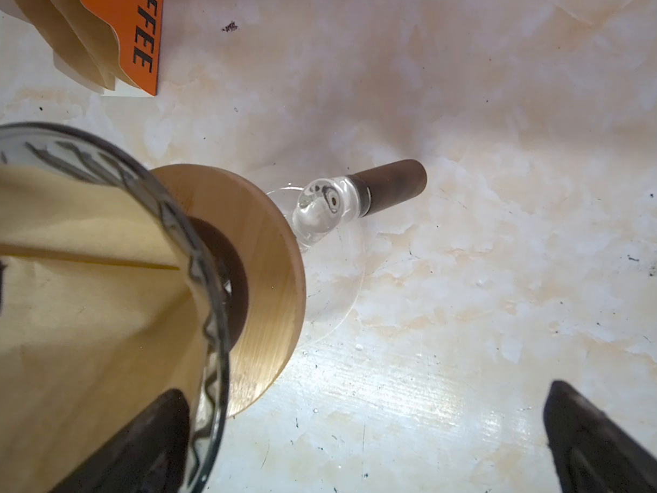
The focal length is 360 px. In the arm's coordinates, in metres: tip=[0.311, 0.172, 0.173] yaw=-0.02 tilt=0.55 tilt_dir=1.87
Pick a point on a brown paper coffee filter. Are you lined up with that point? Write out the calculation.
Brown paper coffee filter: at (26, 394)
Where the gripper would land: (405, 287)
Error right in the image ≈ -0.106 m
Error up in the image ≈ -0.006 m
Image right, in the arm's axes = (cos(yaw), sin(yaw)) = (cos(-0.02), sin(-0.02)) = (1.000, -0.020)
Image up, in the arm's axes = (-sin(yaw), cos(yaw)) = (0.020, 1.000)
Move = error right · image right + error up · image up = -0.106 · (1.000, -0.020) + (-0.006) · (0.020, 1.000) = (-0.106, -0.004) m
Goal = tip + move = (0.311, 0.172) + (-0.106, -0.004) = (0.205, 0.168) m
Distance to move = √((-0.106)² + (-0.004)²) = 0.106 m
Lined up (within 0.02 m)? 0.106 ≥ 0.02, so no
